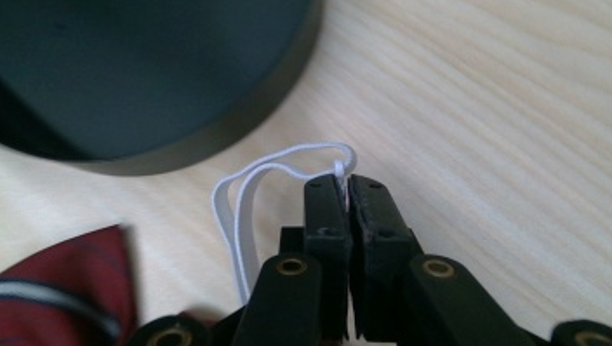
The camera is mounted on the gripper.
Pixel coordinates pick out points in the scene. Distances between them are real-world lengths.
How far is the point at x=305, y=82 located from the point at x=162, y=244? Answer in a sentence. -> I get 8.3 cm.
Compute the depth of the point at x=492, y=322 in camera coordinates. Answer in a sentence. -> It's roughly 5.6 cm from the lens.
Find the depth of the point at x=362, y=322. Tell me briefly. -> Roughly 7.8 cm from the viewpoint.
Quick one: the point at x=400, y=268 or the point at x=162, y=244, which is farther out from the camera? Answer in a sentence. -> The more distant is the point at x=162, y=244.
